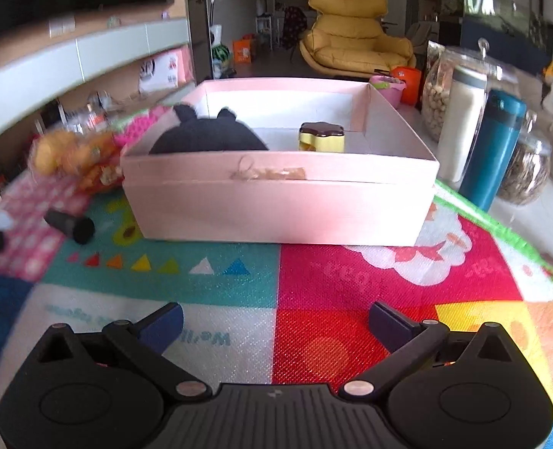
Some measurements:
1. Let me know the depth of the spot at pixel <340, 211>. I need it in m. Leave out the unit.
0.172
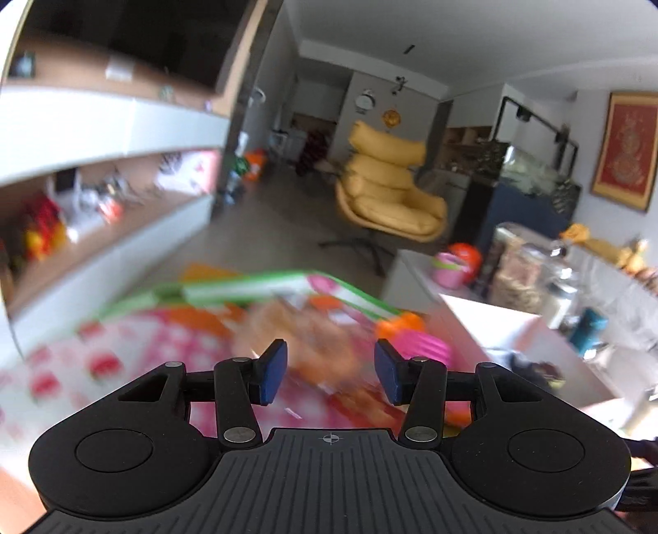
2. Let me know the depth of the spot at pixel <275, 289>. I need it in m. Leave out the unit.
0.388
